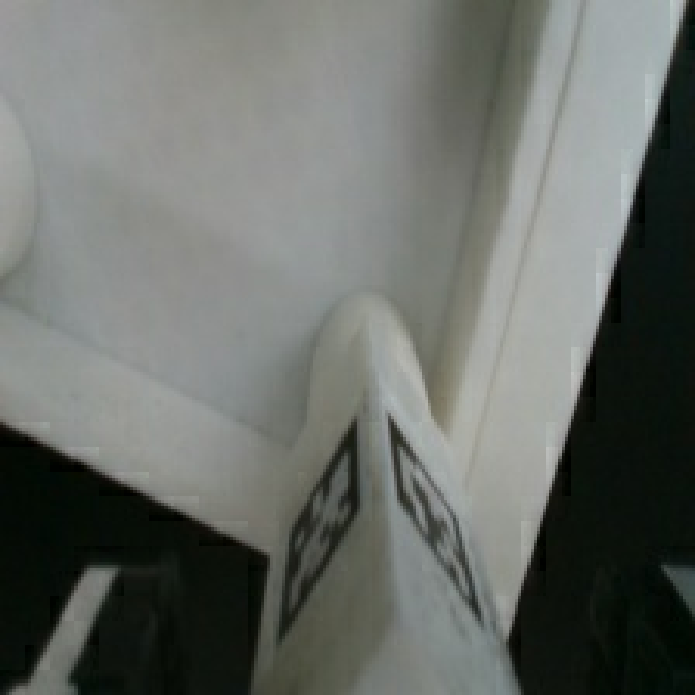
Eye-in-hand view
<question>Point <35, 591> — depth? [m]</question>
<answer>Close to 0.168 m.</answer>
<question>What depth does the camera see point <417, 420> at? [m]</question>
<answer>The depth is 0.096 m.</answer>
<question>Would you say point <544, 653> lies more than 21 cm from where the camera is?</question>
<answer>No</answer>
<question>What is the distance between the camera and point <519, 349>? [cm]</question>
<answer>I'd estimate 12.2 cm.</answer>
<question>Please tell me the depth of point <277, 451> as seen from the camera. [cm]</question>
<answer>About 15.4 cm.</answer>
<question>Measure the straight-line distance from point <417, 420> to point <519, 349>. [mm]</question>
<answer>They're about 40 mm apart.</answer>
